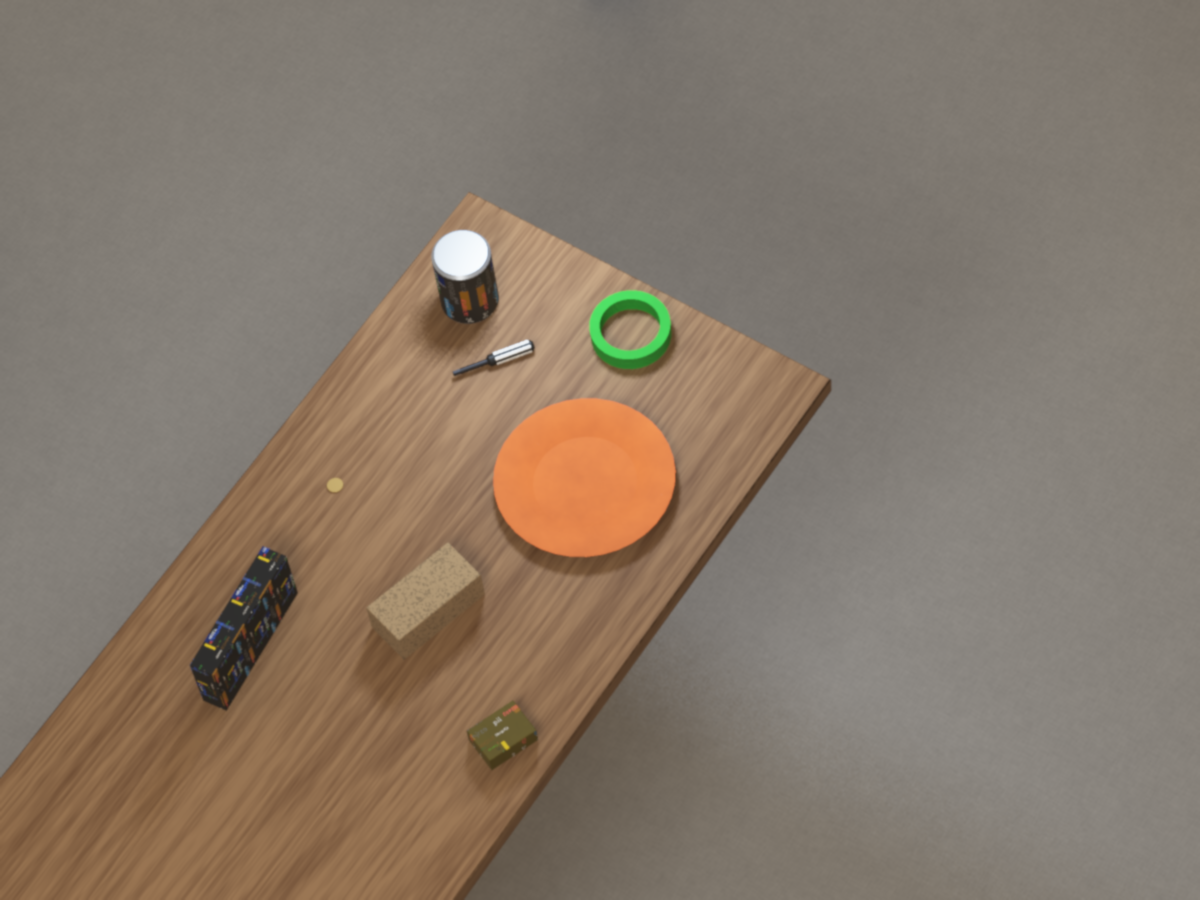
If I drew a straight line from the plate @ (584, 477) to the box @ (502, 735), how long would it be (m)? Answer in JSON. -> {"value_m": 0.37}
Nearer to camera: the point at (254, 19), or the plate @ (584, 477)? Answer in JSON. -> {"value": "plate @ (584, 477)"}
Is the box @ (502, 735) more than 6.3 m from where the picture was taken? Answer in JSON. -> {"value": false}
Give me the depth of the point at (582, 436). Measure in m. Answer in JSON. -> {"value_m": 4.36}
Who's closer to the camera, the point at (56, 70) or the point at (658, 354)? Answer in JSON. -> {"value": "point at (658, 354)"}
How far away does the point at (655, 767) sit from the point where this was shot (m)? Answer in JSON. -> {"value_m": 5.17}
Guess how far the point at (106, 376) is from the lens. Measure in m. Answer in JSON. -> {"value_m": 5.59}
